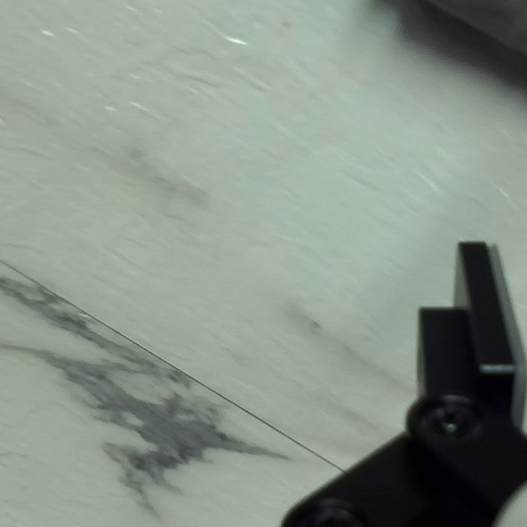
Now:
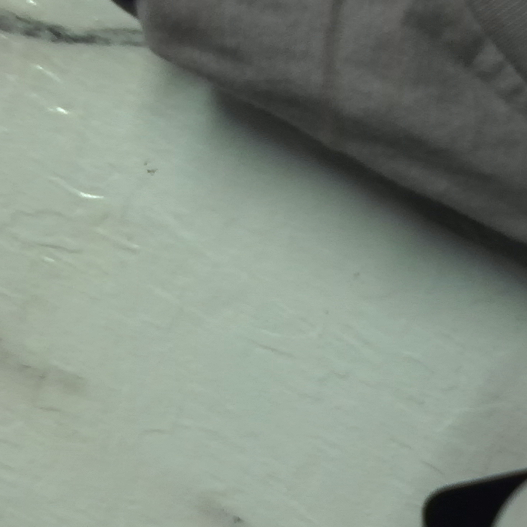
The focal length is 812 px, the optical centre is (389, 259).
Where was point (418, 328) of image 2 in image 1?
[480, 175]
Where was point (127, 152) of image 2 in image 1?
[269, 7]
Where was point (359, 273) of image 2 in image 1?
[439, 125]
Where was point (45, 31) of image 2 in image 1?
out of view
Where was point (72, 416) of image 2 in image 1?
[193, 224]
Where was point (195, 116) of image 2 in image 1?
out of view
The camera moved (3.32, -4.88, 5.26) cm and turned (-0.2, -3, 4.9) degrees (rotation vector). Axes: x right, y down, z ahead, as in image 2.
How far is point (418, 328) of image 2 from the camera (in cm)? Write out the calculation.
Same point in image 1: (480, 175)
Lens distortion: small
Corrected for the turn = (480, 175) rotated by (0.2, 3, -4.9) degrees = (516, 162)
Parallax in y = 162 - 328 = -166 px
Pixels from centre = 162 - 259 = -97 px
Depth = (focal length * move down - pixels from centre * move ahead) / parallax = (812 * (-4.88) - (-97) * 5.26) / (-166) = (-3962.56 - (-510.22)) / (-166) = -3452.34 / (-166) = 20.8 cm
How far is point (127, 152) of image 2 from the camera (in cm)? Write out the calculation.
Same point in image 1: (269, 7)
Lens distortion: small
Corrected for the turn = (269, 7) rotated by (0.2, 3, -4.9) degrees = (291, 15)
Parallax in x = 291 - 127 = 164 px
Pixels from centre = 291 - 389 = -98 px
Depth = (focal length * move right - pixels from centre * move ahead) / parallax = (812 * 3.32 - (-98) * 5.26) / 164 = (2695.84 - (-515.48)) / 164 = 3211.32 / 164 = 19.6 cm
